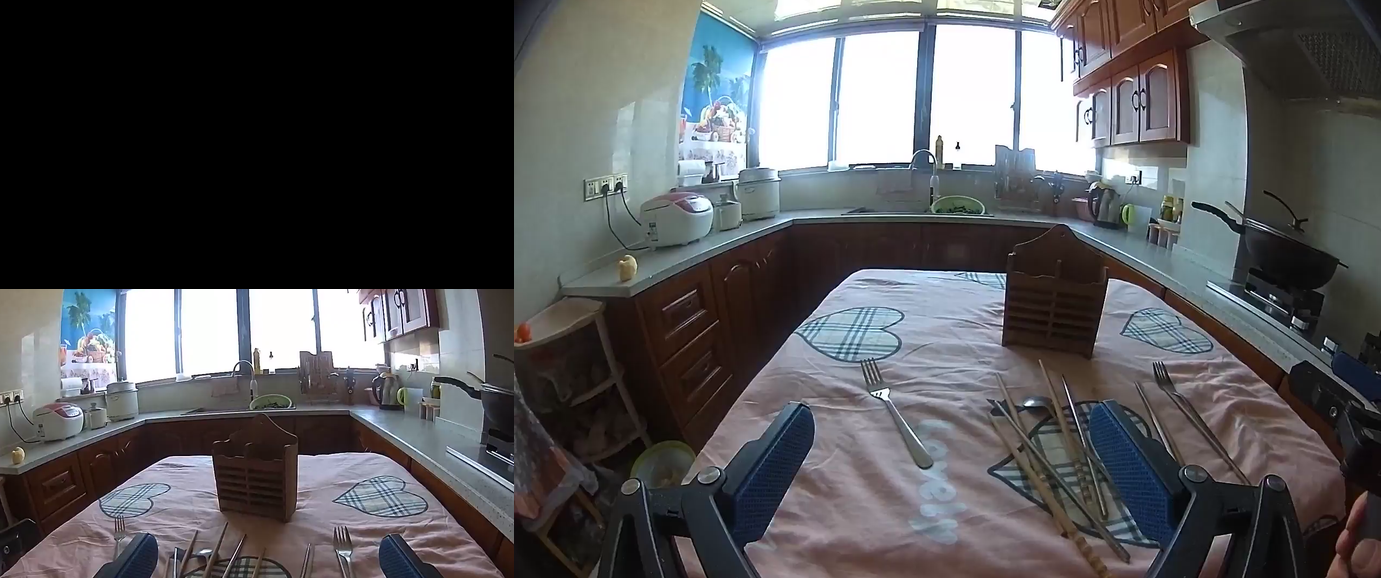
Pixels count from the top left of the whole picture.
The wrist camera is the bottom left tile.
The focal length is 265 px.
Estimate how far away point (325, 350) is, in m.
2.232
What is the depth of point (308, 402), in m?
2.018
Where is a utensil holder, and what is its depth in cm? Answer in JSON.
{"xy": [256, 478], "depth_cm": 47.1}
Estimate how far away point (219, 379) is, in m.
2.197
